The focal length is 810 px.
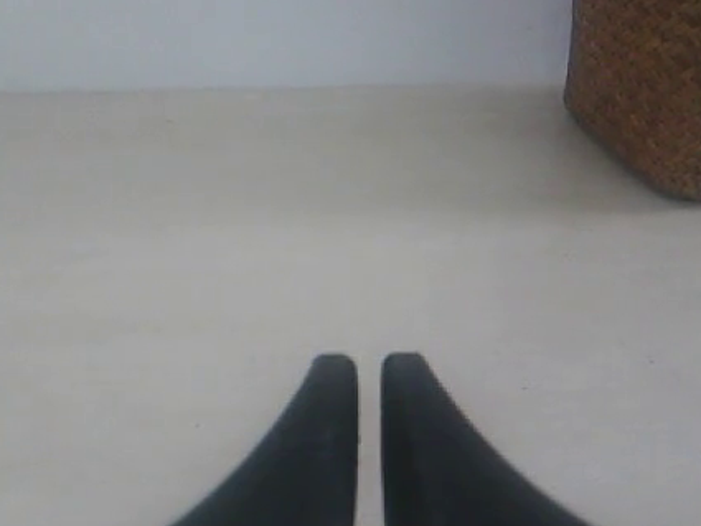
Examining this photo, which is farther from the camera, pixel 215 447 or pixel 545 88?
pixel 545 88

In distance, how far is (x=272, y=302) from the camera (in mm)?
446

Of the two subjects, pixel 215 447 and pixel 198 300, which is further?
pixel 198 300

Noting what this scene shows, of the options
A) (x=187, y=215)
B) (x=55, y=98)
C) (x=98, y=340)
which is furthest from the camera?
(x=55, y=98)

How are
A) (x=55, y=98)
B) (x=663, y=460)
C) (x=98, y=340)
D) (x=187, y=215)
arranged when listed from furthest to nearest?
(x=55, y=98)
(x=187, y=215)
(x=98, y=340)
(x=663, y=460)

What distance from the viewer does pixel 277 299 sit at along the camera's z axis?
0.448 metres

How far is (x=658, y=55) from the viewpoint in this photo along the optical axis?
1.610ft

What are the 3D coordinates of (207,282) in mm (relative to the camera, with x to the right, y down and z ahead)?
(-81, 11, 461)

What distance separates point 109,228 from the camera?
50.7 centimetres

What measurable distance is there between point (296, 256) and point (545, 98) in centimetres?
30.4

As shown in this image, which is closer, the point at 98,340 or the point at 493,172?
the point at 98,340

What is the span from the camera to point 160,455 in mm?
359

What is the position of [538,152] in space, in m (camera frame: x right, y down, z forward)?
(0.139, -0.082, 0.592)

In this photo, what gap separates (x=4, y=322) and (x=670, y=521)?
33.3 centimetres

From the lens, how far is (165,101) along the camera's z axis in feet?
2.179

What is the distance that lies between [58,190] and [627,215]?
0.373 meters

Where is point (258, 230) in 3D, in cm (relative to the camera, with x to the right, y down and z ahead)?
(-5.7, -2.1, 50.5)

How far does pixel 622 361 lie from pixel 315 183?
0.790ft

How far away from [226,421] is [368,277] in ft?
0.422

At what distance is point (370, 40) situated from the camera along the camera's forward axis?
664 mm

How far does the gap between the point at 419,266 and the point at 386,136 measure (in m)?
0.173

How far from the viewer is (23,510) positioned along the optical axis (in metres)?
0.338

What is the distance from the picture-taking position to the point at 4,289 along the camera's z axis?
0.457 m
